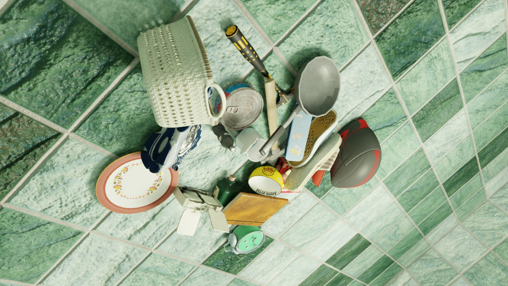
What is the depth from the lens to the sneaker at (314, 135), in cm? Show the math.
Opposite edges: (334, 111), (290, 166)
Physical size parallel to the image plane ≈ 23.9 cm
Size in the image = sqrt((334 - 290)^2 + (166 - 111)^2) = 70 px
Focal length ≈ 360 px
Distance = focal length * physical size / size in the image = 360 * 23.9 / 70 = 122.9 cm
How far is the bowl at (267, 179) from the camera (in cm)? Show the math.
Opposite edges: (248, 181), (283, 181)
Physical size parallel to the image plane ≈ 11.9 cm
Size in the image = 283 - 248 = 35 px
Distance = focal length * physical size / size in the image = 360 * 11.9 / 35 = 122.4 cm
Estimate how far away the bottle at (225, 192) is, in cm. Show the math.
Opposite edges: (214, 197), (235, 177)
Physical size parallel to the image plane ≈ 9.6 cm
Size in the image = sqrt((235 - 214)^2 + (197 - 177)^2) = 29 px
Distance = focal length * physical size / size in the image = 360 * 9.6 / 29 = 119.2 cm
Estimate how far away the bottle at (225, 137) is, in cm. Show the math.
Opposite edges: (216, 125), (233, 151)
Physical size parallel to the image plane ≈ 8.8 cm
Size in the image = sqrt((233 - 216)^2 + (151 - 125)^2) = 31 px
Distance = focal length * physical size / size in the image = 360 * 8.8 / 31 = 102.2 cm
